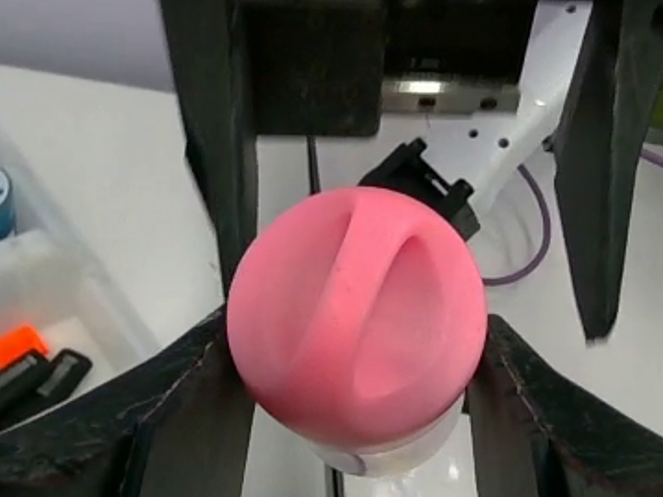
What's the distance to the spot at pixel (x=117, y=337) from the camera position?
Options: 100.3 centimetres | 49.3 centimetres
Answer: 49.3 centimetres
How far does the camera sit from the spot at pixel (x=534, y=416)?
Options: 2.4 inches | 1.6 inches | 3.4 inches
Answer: 3.4 inches
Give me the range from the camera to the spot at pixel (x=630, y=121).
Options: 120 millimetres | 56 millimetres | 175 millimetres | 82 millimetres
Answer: 175 millimetres
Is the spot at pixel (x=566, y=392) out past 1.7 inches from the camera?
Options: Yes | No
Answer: Yes
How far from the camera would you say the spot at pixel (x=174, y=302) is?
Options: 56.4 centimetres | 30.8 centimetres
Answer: 56.4 centimetres
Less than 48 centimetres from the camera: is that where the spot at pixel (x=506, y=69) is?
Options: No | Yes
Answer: Yes
